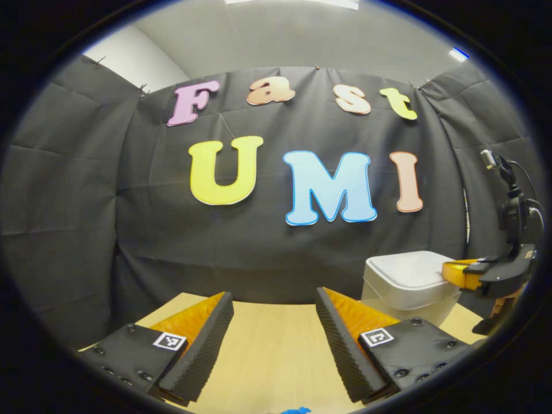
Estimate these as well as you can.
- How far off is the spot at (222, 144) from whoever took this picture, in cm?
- approx. 77.9 centimeters
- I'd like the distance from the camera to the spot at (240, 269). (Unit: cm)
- approx. 73.4 centimeters
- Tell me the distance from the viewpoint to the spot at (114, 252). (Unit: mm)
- approx. 721 millimeters
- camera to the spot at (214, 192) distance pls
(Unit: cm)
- approx. 75.9 centimeters
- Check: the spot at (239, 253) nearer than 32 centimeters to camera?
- nope
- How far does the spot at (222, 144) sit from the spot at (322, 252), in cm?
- approx. 69.6 centimeters
